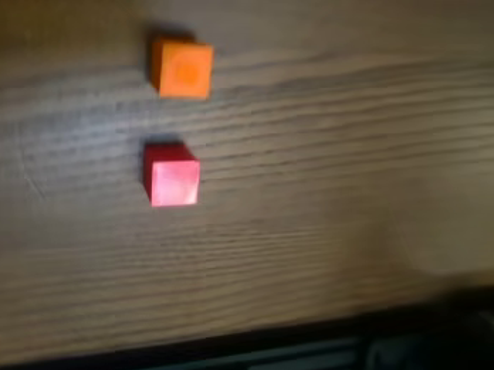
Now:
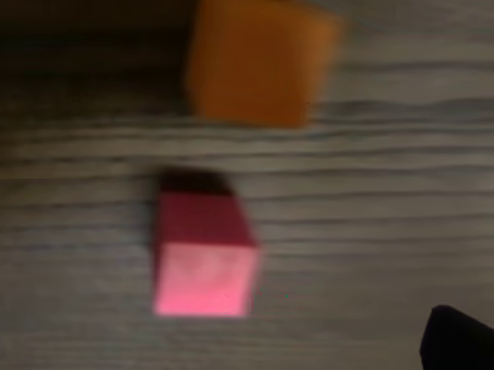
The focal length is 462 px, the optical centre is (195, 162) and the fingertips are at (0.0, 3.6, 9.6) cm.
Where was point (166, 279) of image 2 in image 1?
[157, 189]
